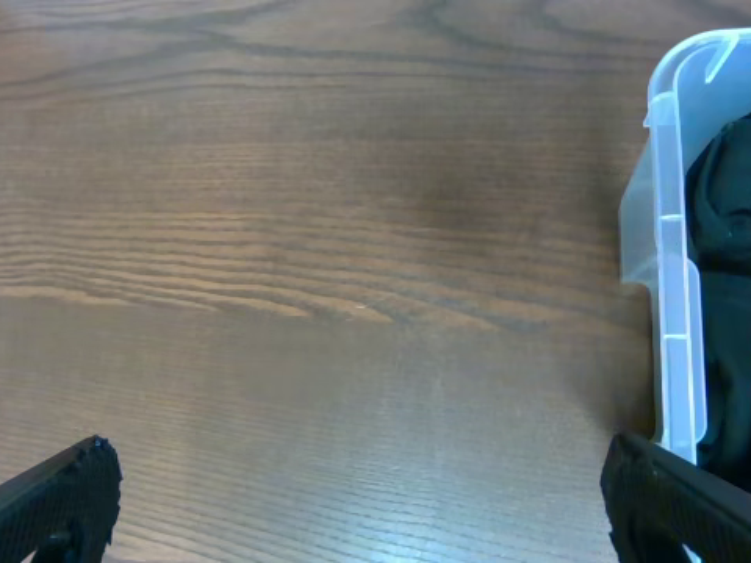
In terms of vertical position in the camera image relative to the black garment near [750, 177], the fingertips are further down.
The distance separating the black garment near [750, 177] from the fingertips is 27 cm.
